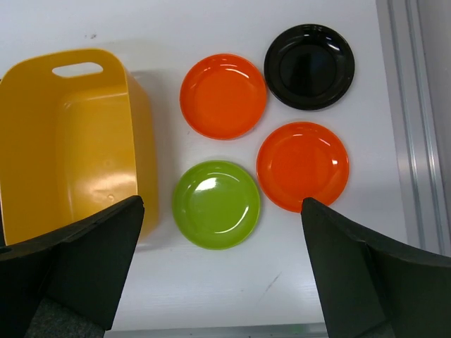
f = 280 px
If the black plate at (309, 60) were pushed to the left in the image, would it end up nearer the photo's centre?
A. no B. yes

B. yes

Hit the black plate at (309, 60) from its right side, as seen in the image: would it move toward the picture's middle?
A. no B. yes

B. yes

